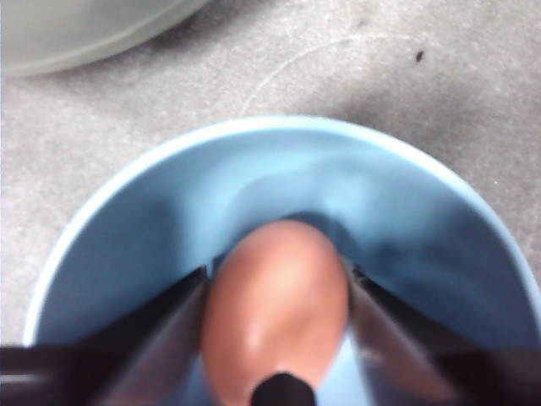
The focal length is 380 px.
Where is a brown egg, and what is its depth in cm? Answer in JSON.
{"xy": [276, 309], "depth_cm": 10.1}
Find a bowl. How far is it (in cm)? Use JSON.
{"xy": [399, 215], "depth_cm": 11.2}
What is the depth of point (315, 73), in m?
0.143
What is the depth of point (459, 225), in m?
0.095
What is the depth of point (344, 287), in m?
0.117
